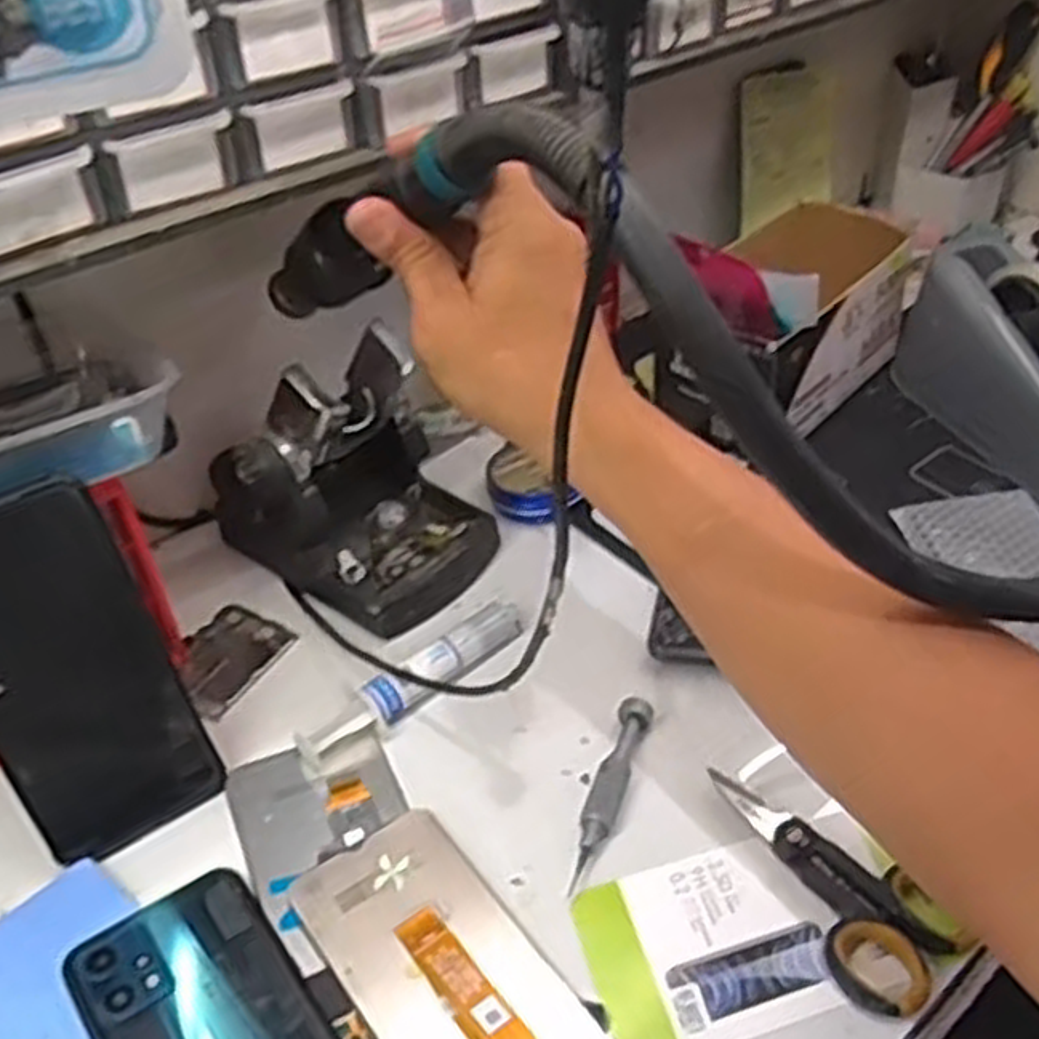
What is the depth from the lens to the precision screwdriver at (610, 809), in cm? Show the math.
Opposite edges: (640, 697), (572, 897)
Actual span across the line of sight ≈ 10.1 cm
Span in the image = √((640 - 572)² + (897 - 697)²) = 211 px
Focal length ≈ 1090 px
Depth = focal length · actual span / span in the image = 1090 · 10.1 / 211 = 52.2 cm
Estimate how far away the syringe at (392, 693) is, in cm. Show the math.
Opposite edges: (302, 760), (518, 606)
Actual span across the line of sight ≈ 13.5 cm
Span in the image = √((518 - 302)² + (760 - 606)²) = 265 px
Depth = focal length · actual span / span in the image = 1090 · 13.5 / 265 = 55.5 cm
